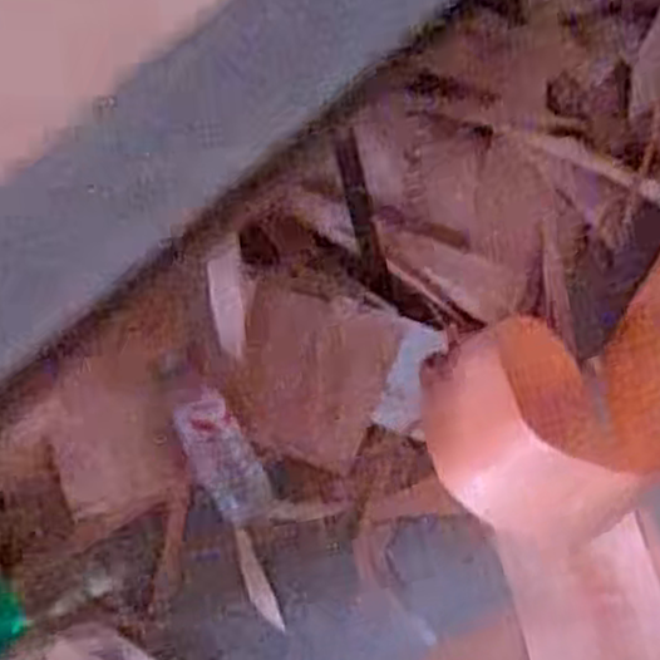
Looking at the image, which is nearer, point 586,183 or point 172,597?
point 172,597

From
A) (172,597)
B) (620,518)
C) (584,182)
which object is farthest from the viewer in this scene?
(584,182)

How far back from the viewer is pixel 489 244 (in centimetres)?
124.5

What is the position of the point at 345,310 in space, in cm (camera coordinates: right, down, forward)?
(2.0, -2.4, 124.0)

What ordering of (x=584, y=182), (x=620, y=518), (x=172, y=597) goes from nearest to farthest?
(x=620, y=518) → (x=172, y=597) → (x=584, y=182)

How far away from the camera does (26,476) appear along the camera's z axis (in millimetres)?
1182

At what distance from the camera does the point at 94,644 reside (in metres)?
1.150

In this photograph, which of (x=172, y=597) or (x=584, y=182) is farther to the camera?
(x=584, y=182)

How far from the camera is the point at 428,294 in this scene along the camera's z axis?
125.7 cm

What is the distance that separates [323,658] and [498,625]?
8.04 inches

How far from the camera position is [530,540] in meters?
1.092

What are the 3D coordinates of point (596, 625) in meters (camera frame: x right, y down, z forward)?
(0.295, 0.328, 1.083)

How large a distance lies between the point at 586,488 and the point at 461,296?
32.0 cm

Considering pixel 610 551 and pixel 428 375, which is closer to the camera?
pixel 610 551

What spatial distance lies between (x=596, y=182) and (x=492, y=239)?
178 millimetres

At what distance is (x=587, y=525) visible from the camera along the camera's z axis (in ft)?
3.462

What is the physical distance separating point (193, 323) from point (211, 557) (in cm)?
27.6

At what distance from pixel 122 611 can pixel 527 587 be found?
0.465 metres

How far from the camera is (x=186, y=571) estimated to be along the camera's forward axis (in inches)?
46.36

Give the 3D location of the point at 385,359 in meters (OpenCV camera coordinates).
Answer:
(0.067, 0.035, 1.189)

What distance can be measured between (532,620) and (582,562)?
94 mm

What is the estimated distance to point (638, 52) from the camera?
1225mm

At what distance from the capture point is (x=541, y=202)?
124.8 centimetres
